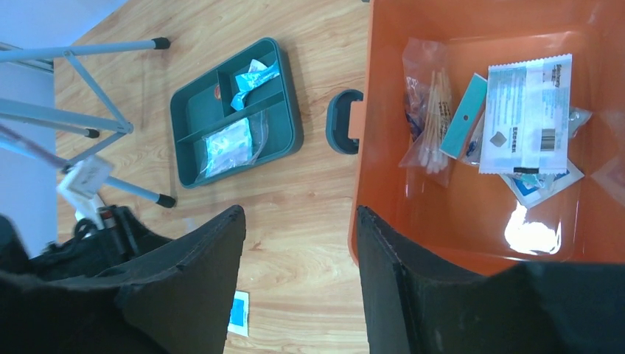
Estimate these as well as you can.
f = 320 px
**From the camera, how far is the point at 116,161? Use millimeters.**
I'd estimate 615 millimeters.

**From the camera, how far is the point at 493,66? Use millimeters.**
I'd estimate 280 millimeters.

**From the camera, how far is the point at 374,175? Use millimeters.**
I'd estimate 248 millimeters.

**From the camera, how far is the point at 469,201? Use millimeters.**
I'd estimate 299 millimeters.

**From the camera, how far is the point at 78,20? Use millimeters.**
I'd estimate 681 millimeters.

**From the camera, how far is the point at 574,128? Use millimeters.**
I'd estimate 248 millimeters.

